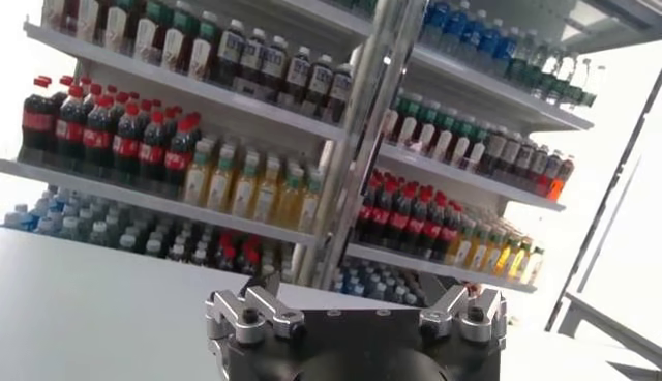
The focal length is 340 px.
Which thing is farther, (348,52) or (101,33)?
(348,52)

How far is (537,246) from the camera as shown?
136.9 cm

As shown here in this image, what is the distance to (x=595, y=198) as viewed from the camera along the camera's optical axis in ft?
6.538

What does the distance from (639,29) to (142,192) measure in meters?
1.863

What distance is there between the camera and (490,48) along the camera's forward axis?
1218 mm

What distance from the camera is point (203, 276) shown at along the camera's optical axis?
52.5 centimetres

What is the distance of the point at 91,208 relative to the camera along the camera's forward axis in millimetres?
1081

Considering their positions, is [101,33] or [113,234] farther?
[113,234]

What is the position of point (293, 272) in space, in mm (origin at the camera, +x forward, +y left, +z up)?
(1278, 142, -286)

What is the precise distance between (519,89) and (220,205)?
117.0cm

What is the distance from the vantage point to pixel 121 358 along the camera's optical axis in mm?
333

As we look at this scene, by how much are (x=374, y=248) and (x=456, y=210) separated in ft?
1.139

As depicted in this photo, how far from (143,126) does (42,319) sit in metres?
0.753

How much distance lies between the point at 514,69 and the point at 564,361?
1.019 metres

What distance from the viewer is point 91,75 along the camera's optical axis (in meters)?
1.193

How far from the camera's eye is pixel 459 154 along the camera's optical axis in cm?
124.1

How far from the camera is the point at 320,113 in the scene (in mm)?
1117

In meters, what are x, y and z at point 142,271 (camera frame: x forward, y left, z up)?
(0.484, 0.269, -0.108)

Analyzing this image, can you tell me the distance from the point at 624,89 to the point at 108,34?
7.972 feet

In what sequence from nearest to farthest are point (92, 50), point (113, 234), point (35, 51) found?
point (92, 50), point (113, 234), point (35, 51)

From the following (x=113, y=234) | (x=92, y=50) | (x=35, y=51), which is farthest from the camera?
(x=35, y=51)

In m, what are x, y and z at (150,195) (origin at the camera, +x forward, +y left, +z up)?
(0.977, 0.520, 0.003)
